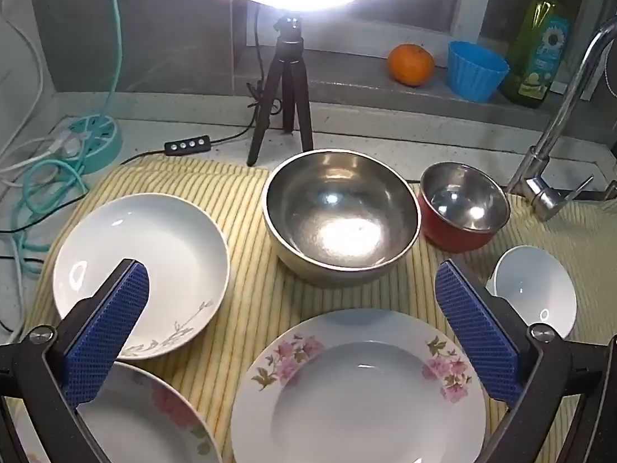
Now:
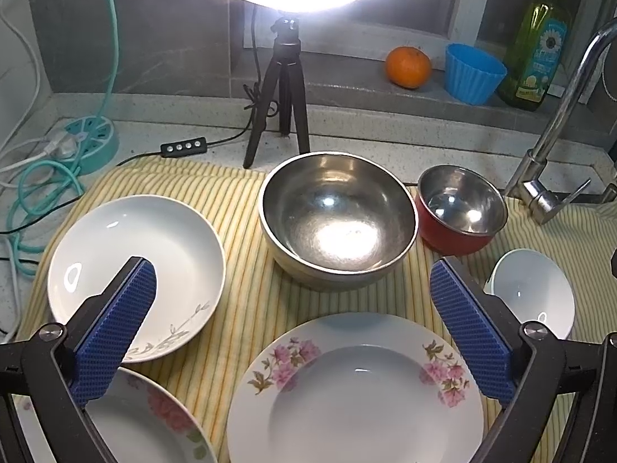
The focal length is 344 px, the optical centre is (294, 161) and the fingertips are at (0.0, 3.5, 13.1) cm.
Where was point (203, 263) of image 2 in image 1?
[207, 260]
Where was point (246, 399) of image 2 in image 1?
[249, 395]
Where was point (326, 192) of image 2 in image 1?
[330, 189]
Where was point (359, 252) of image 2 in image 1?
[363, 249]
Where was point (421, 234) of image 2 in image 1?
[424, 230]
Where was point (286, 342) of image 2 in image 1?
[290, 338]
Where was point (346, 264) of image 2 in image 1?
[350, 260]
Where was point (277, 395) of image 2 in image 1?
[280, 391]
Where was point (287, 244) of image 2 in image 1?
[291, 241]
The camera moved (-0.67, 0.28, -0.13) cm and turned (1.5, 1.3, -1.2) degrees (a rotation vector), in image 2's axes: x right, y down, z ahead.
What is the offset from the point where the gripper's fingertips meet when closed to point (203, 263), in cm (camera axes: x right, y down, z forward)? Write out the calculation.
In image 1: (207, 260)
Lens distortion: small
With the camera's turn undone = (207, 260) rotated by (-1.5, -1.3, 1.2) degrees = (196, 269)
Shift in x = 196 − 203 = -7 px, too small to triangulate
Estimated depth ≈ 31.0 cm
Right of the camera ≈ -8.6 cm
Down from the camera ≈ 9.7 cm
From the fingertips = (right, down, depth) − fingertips = (-8.6, 9.7, 31.0) − (0.0, 3.5, 13.1) = (-8.6, 6.2, 17.9) cm
Between the fingers? no
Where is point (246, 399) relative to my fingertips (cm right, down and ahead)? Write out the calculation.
In image 1: (249, 395)
Lens distortion: significant, but it mostly cancels in the depth
With the camera's turn undone = (249, 395) rotated by (-1.5, -1.3, 1.2) degrees = (235, 408)
Shift in x = 235 − 246 = -11 px
Pixels from centre = 235 − 294 = -59 px
Depth = (focal length × move right − pixels from centre × move ahead) ÷ shift = (344 × (-0.67) − (-59) × (-0.13)) ÷ (-11) = (-230.48 − 7.67) ÷ (-11) = -238.15 ÷ (-11) = 21.7 cm
Right of the camera ≈ -3.7 cm
Down from the camera ≈ 18.4 cm
From the fingertips = (right, down, depth) − fingertips = (-3.7, 18.4, 21.7) − (0.0, 3.5, 13.1) = (-3.7, 14.9, 8.6) cm
Between the fingers? no
